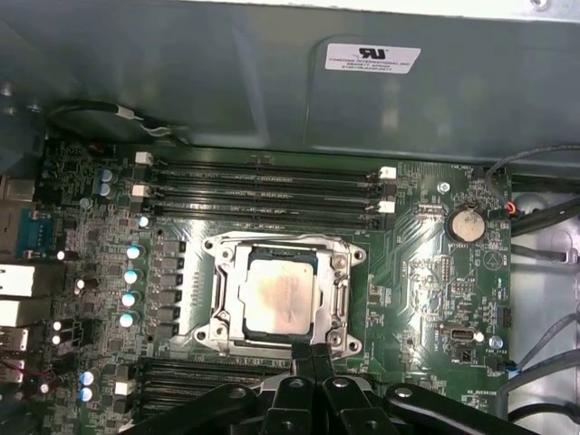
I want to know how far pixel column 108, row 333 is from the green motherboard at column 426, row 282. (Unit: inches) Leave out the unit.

7.9

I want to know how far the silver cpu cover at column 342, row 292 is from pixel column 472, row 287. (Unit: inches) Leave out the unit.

3.3

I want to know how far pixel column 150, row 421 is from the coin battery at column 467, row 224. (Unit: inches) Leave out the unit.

7.9

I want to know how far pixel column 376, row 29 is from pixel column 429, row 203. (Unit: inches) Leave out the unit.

5.9

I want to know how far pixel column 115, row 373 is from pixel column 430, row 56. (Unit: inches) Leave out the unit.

8.7

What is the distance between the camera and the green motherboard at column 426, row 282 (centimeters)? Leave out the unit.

22.4

